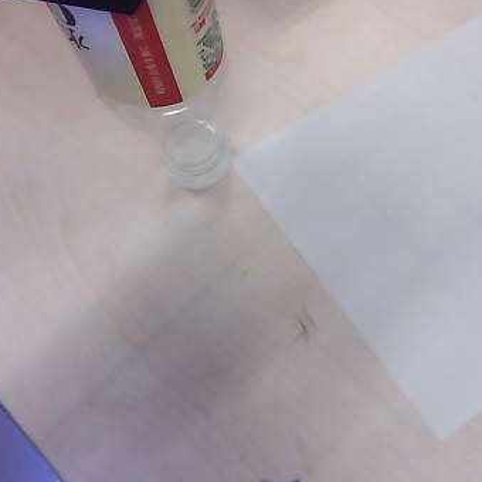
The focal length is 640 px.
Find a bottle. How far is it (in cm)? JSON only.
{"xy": [152, 60], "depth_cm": 25.7}
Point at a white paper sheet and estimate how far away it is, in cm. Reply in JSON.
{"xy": [479, 202], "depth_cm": 38.0}
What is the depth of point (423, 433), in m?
0.32
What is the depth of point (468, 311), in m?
0.35
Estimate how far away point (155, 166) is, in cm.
40.5
